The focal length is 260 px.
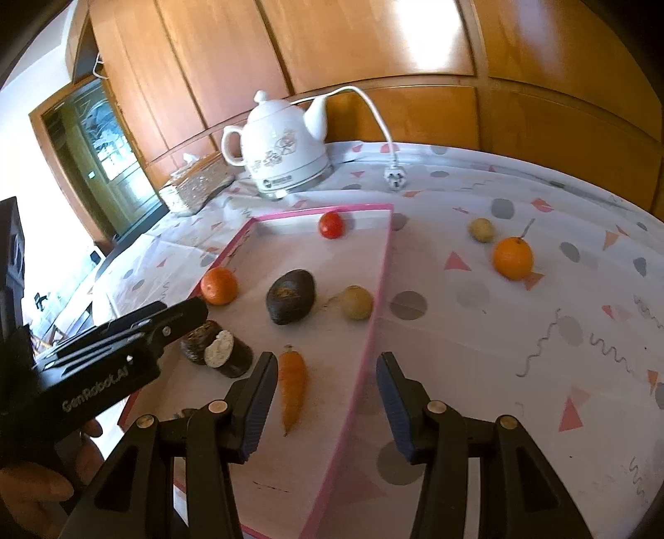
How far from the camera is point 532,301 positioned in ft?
0.55

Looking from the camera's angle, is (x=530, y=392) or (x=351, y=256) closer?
(x=530, y=392)

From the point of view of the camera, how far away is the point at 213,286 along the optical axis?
0.768 ft

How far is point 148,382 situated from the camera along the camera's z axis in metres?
0.08

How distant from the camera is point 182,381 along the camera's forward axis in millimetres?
200

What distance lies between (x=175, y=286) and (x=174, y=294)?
0.063 feet

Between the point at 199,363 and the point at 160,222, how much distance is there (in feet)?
2.03

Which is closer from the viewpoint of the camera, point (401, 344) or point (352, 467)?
point (352, 467)

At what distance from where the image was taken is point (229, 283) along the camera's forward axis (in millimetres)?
243

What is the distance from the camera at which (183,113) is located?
61.8 centimetres

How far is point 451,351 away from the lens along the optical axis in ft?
0.54

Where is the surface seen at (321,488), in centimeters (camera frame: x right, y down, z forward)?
(-0.3, 11.4, 11.4)

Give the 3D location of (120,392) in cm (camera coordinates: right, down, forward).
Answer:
(-7.8, 3.9, 6.7)

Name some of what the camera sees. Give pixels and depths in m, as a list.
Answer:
- orange carrot (291,384): 0.160 m

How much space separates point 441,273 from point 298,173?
298 mm

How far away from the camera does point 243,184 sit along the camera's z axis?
53.4 centimetres

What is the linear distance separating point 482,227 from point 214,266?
0.29 metres

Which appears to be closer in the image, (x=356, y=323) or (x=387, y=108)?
(x=356, y=323)
